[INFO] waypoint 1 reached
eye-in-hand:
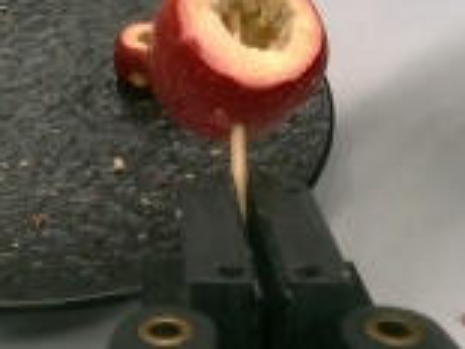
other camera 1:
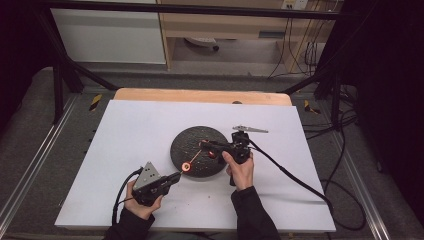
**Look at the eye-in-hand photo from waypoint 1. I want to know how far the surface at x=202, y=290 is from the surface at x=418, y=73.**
9.8 in

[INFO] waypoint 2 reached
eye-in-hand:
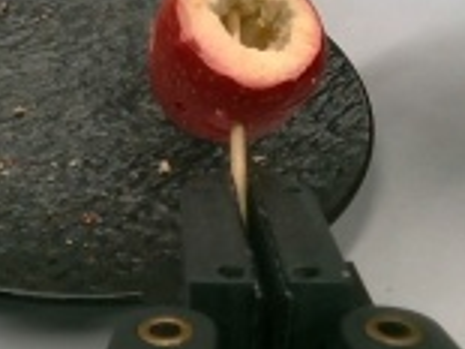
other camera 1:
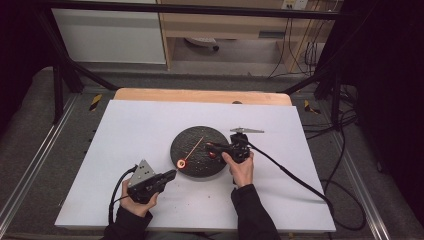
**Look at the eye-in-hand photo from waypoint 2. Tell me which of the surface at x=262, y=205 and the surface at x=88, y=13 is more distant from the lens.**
the surface at x=88, y=13

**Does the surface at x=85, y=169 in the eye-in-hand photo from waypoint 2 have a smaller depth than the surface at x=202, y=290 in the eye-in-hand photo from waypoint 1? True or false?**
false

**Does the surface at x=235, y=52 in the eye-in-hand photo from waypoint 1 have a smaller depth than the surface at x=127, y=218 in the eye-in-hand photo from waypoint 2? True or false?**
true

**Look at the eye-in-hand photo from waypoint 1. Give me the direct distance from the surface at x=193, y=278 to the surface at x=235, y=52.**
1.6 in

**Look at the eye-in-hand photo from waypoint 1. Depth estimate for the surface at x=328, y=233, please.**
3.5 in

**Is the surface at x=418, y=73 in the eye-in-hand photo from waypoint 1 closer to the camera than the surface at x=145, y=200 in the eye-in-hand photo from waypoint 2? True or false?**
false

